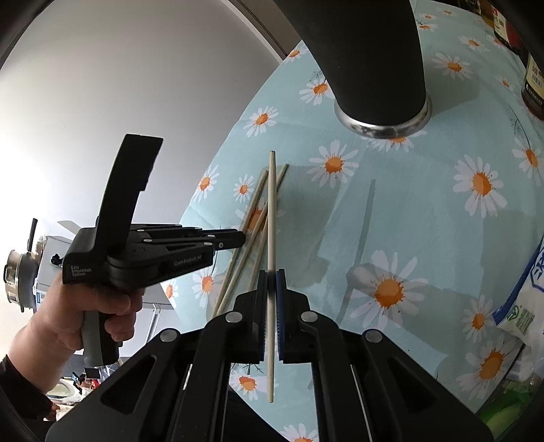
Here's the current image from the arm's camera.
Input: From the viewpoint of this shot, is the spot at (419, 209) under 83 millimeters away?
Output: No.
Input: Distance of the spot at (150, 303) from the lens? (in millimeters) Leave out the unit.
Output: 1025
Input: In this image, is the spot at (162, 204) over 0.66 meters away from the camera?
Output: Yes.
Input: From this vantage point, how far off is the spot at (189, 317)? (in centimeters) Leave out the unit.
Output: 25.9
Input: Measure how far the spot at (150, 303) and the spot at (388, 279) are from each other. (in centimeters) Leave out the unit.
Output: 125.7
